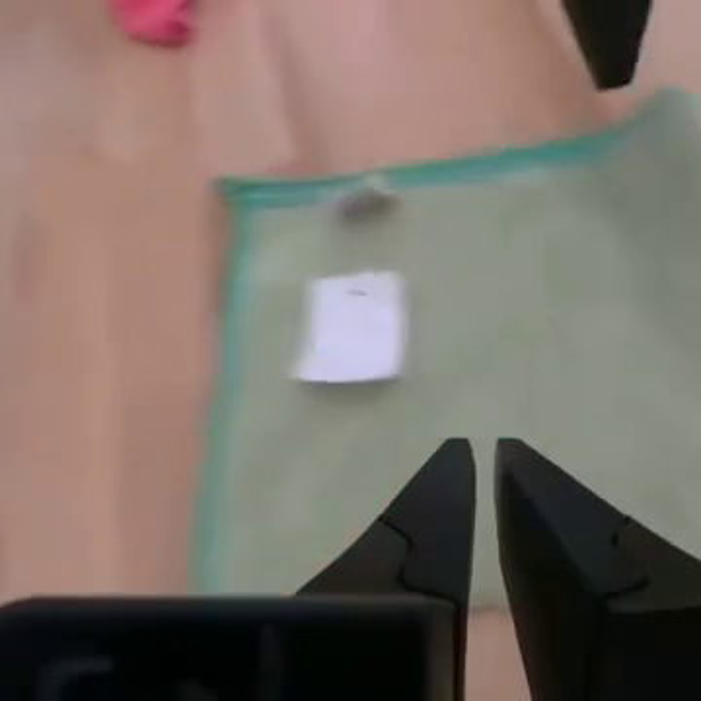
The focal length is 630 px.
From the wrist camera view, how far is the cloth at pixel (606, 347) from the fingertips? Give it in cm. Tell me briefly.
Estimated at 12.9 centimeters.
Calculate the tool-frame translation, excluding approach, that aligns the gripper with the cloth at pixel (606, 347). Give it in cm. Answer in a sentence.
Move the gripper 5.1 centimeters to the right and 2.2 centimeters down.
